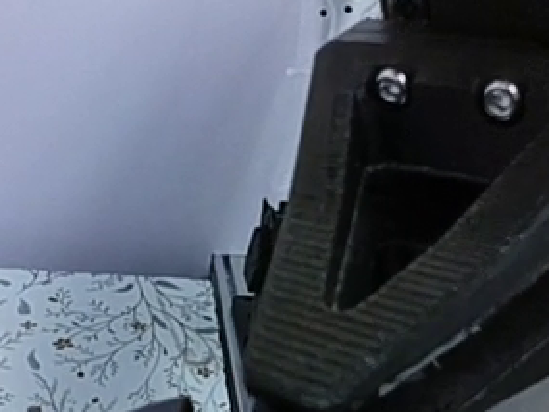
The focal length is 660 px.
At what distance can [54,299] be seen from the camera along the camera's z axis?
2.035 feet

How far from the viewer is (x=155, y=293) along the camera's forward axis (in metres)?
0.665

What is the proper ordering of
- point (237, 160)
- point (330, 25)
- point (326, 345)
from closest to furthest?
point (326, 345) → point (330, 25) → point (237, 160)

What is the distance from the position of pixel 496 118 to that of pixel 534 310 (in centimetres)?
3.5

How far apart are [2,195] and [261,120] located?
302 mm

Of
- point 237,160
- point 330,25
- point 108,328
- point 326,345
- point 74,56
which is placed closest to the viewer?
point 326,345

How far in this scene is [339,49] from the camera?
0.127m

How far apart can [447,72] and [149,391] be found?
446 millimetres

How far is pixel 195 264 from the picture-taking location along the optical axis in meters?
0.762

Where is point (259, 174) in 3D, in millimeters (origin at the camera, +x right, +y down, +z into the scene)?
(-17, -36, 737)

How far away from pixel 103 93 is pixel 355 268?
24.29 inches

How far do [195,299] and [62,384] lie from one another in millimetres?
197

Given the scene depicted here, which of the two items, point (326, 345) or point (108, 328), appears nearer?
point (326, 345)

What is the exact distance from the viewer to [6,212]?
2.315ft

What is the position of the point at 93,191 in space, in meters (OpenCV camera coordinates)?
(-0.201, -0.018, 0.715)

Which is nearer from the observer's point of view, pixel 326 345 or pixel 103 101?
pixel 326 345

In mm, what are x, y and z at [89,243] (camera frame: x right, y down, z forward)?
(-212, 41, 733)

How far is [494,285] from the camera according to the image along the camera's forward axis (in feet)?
0.290

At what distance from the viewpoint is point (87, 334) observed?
0.572 m

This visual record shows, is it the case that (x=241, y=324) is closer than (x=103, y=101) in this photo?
Yes

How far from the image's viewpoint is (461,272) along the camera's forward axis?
0.087 metres

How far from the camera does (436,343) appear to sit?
8.6cm

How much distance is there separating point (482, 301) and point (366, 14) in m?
0.399
